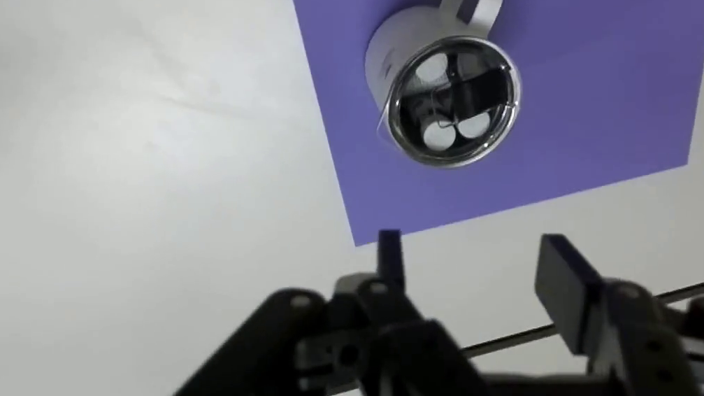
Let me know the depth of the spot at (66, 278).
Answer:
~46.2 centimetres
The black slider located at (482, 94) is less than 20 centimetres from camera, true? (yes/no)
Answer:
no
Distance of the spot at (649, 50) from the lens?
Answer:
~41.6 centimetres
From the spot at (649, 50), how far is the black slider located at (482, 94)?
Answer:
~19.7 centimetres
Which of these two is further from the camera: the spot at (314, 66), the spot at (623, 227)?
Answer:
the spot at (623, 227)
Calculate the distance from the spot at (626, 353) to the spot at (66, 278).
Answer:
~47.8 centimetres
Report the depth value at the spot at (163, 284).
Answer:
~47.9 centimetres
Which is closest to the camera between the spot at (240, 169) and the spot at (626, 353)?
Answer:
the spot at (626, 353)
